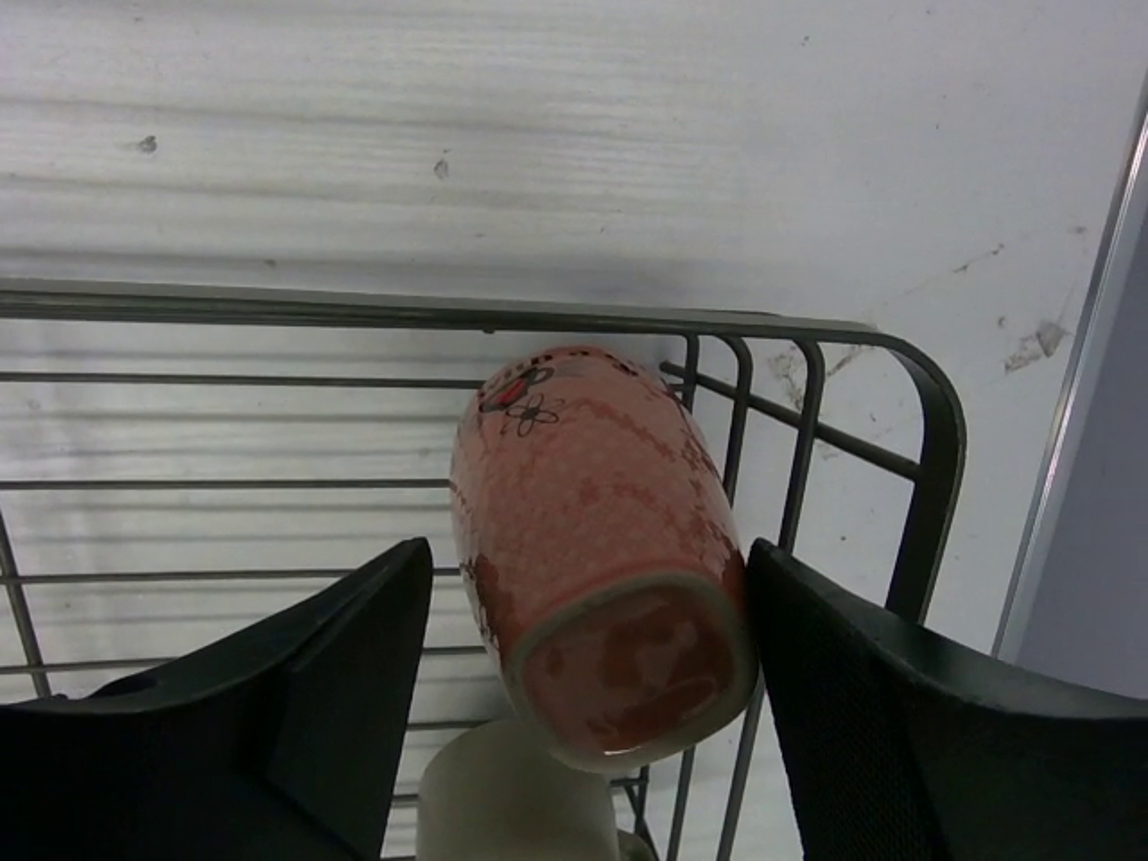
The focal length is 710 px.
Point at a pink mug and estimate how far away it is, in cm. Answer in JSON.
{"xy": [601, 539], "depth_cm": 11.6}
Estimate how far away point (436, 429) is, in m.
0.220
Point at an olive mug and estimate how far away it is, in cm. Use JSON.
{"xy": [521, 799], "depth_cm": 20.8}
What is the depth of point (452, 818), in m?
0.209
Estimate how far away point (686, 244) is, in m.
0.208
